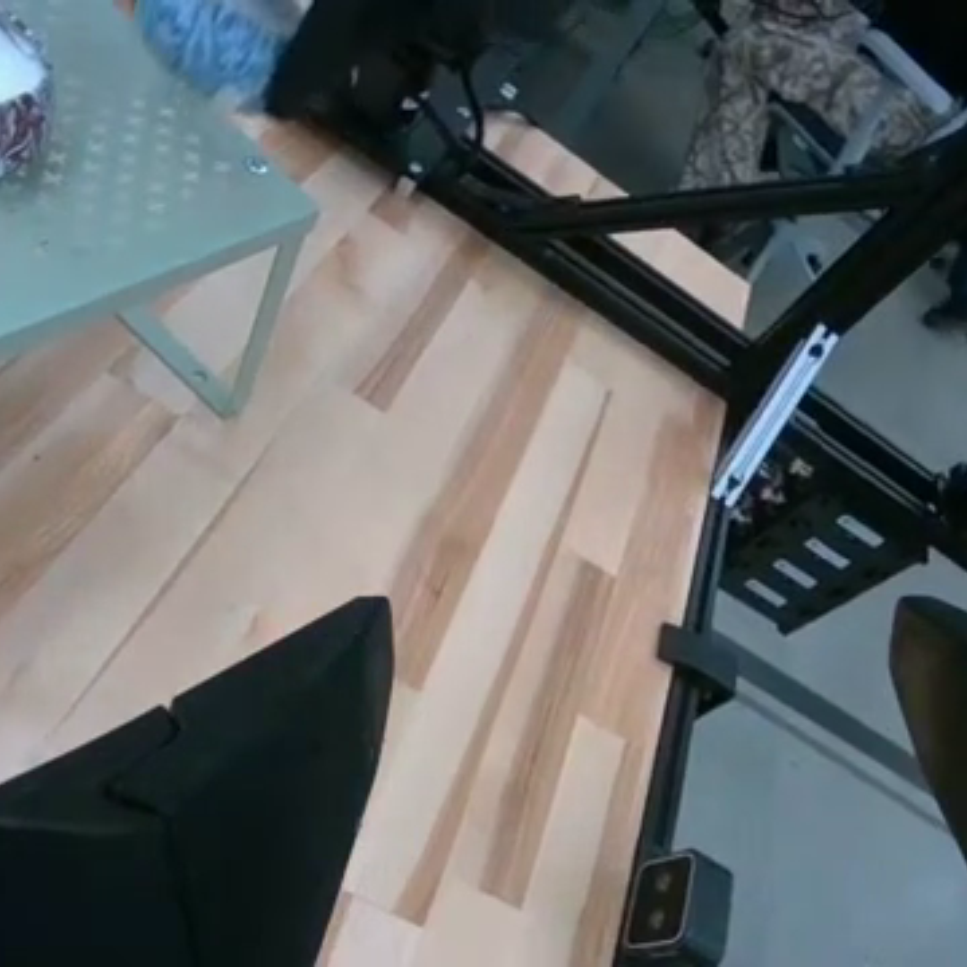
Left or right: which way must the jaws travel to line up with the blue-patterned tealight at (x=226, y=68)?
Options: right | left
left
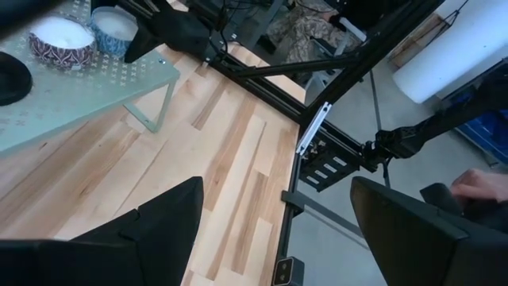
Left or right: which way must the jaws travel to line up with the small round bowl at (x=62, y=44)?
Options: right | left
left
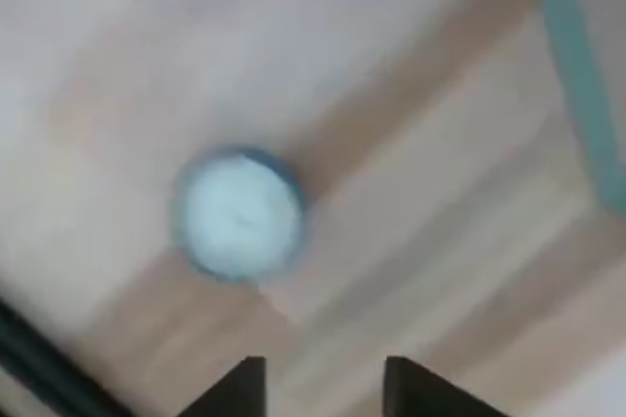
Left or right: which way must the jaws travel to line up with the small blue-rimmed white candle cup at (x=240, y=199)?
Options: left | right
left
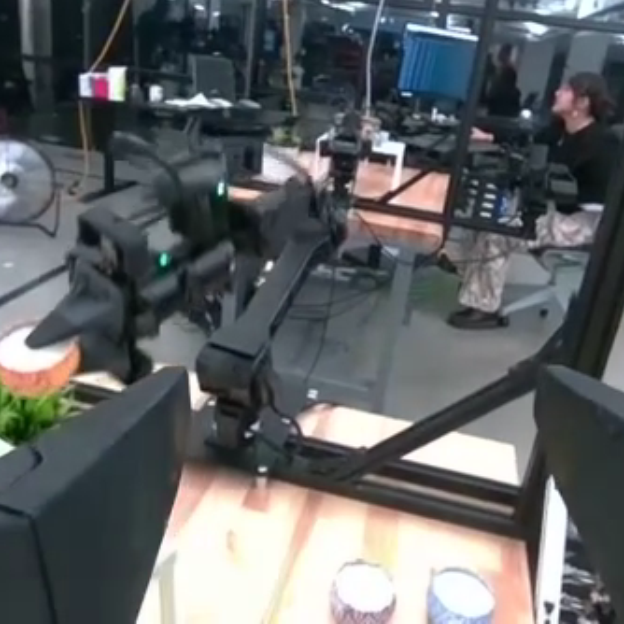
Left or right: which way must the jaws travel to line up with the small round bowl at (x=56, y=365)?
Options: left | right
left
